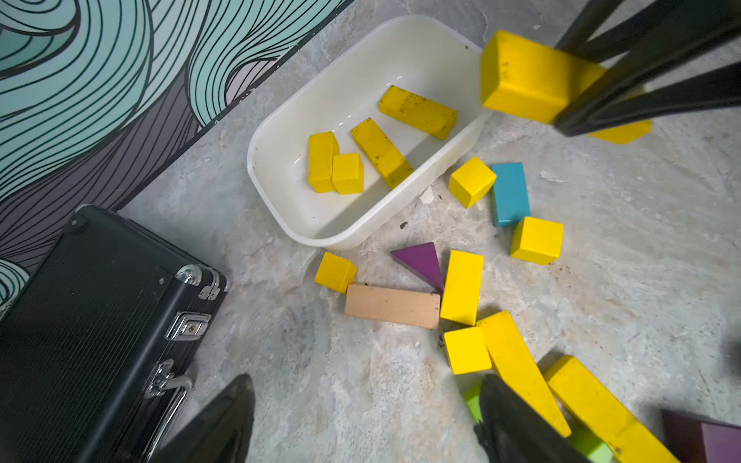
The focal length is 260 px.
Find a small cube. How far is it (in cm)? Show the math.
Position in the image: (472, 180)
Endpoints: (458, 168), (484, 195)
Apparent size = sqrt((484 - 458)^2 + (195 - 168)^2) = 37 px
Real size: about 3.5 cm
Depth = focal length * real size / apparent size = 260 * 3.5 / 37 = 24.6 cm
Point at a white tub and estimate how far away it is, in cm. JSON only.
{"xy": [413, 53], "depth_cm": 31.1}
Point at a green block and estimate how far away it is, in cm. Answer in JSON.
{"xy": [592, 447], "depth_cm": 17.8}
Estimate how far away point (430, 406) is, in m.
0.23
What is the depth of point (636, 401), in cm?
20.0
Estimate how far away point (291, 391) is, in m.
0.26
